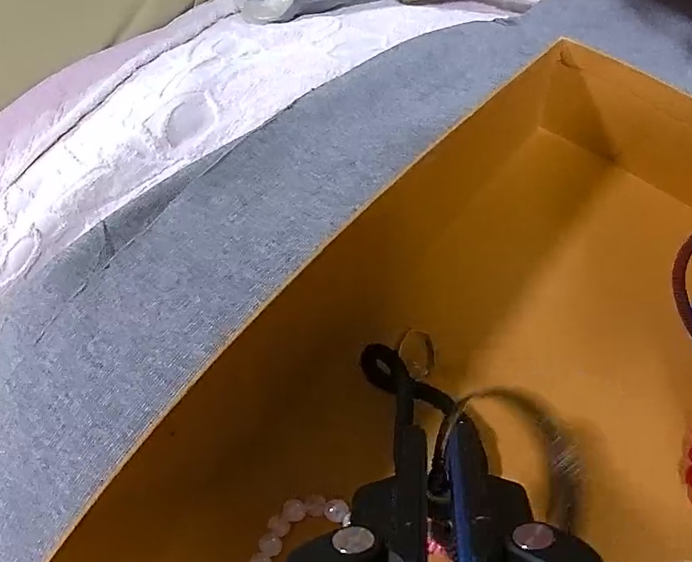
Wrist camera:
range to the point at [30, 488] ... 17.4 cm
the point at [483, 529] camera range ... 7.7 cm
the point at [626, 212] camera depth ... 22.5 cm
estimated depth of the point at [363, 310] ... 19.0 cm
distance camera to the point at [293, 375] ... 17.0 cm
